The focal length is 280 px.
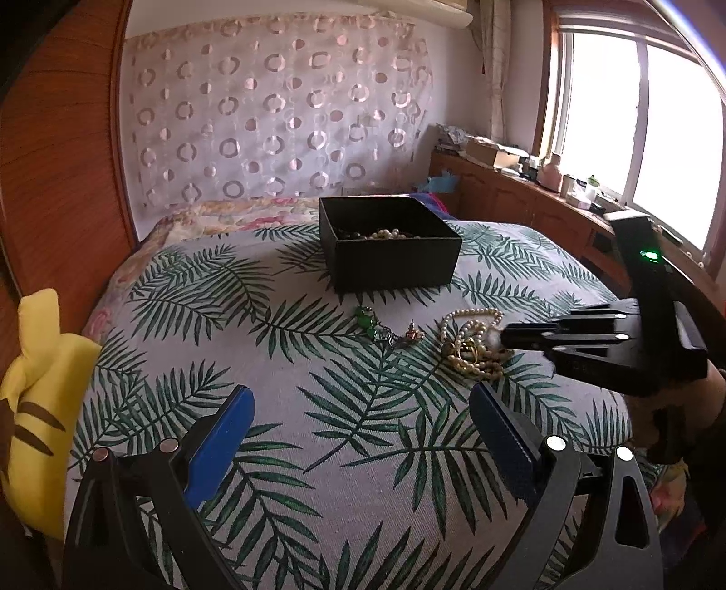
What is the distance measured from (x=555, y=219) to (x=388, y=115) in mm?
1415

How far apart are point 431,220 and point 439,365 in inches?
7.14

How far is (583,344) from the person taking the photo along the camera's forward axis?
0.482 feet

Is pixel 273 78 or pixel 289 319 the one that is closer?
pixel 289 319

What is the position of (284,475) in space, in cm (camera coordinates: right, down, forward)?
(-4.4, 9.5, 13.4)

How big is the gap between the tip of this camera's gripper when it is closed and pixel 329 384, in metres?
0.064

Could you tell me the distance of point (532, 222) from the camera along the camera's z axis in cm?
130.1

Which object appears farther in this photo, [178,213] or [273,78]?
[273,78]

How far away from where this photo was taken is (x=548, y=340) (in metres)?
0.171

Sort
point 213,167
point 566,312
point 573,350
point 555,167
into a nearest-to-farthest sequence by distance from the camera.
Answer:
point 573,350 → point 566,312 → point 555,167 → point 213,167

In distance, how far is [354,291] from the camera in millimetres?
269

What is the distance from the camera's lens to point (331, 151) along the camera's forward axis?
1834mm

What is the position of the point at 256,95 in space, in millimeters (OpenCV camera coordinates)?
(-729, -1464, 1390)

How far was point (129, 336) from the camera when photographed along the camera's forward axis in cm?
19.7

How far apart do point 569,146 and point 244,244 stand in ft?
7.208

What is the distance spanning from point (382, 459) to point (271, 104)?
2106 mm

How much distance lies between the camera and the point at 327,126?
1.706 metres

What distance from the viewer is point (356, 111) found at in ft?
5.514

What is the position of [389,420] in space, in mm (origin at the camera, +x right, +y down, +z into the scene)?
(17, 72, 169)

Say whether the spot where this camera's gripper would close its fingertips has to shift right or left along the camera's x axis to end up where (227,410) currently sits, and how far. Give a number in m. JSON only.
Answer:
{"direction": "left", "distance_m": 0.048}

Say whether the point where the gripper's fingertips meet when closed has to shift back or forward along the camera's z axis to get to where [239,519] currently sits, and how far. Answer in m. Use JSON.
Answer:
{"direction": "back", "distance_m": 0.022}

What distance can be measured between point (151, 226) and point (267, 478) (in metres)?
2.327

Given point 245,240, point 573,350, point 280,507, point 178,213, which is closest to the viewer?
point 280,507

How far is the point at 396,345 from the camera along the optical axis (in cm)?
22.1

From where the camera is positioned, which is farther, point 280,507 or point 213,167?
point 213,167

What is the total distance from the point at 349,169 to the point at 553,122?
1.644 metres

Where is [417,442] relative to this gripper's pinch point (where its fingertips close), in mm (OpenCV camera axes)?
(34, 48, 27)
